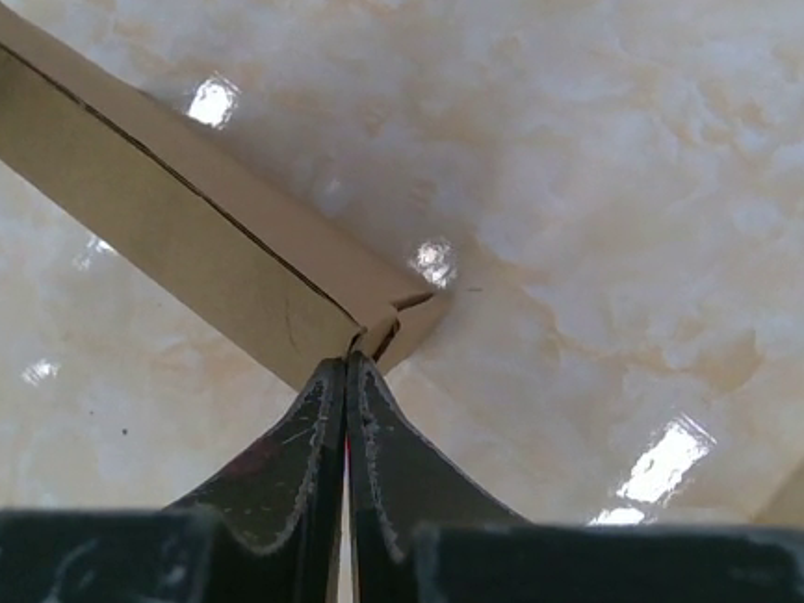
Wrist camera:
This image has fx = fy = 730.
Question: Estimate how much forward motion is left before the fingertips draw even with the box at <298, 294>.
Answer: 1.6 centimetres

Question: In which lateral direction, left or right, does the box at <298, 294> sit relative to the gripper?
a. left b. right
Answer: a

